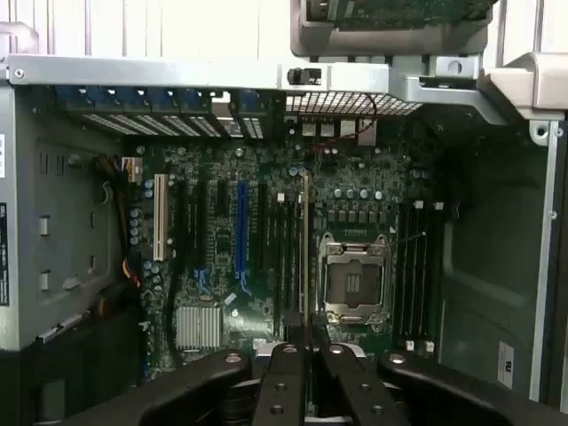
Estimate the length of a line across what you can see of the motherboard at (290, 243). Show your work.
Real span ≈ 29.5 cm
Edge pixels: (141, 257), (424, 232)
Span in the image = √((424 - 141)² + (257 - 232)²) = 284 px
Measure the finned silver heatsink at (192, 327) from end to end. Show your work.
Real span ≈ 4.7 cm
Edge pixels: (177, 327), (222, 327)
Span in the image = 222 - 177 = 45 px
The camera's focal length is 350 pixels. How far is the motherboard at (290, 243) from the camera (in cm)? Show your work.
Depth = focal length · real span / span in the image = 350 · 29.5 / 284 = 36.4 cm
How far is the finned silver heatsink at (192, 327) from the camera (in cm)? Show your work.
Depth = focal length · real span / span in the image = 350 · 4.7 / 45 = 36.6 cm
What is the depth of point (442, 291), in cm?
36.5
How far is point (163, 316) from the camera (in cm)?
36.7
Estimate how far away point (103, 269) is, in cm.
32.5
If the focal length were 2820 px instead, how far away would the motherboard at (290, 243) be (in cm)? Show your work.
Depth = focal length · real span / span in the image = 2820 · 29.5 / 284 = 292.9 cm
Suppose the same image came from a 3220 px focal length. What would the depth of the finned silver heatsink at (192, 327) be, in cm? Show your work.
Depth = focal length · real span / span in the image = 3220 · 4.7 / 45 = 336.3 cm
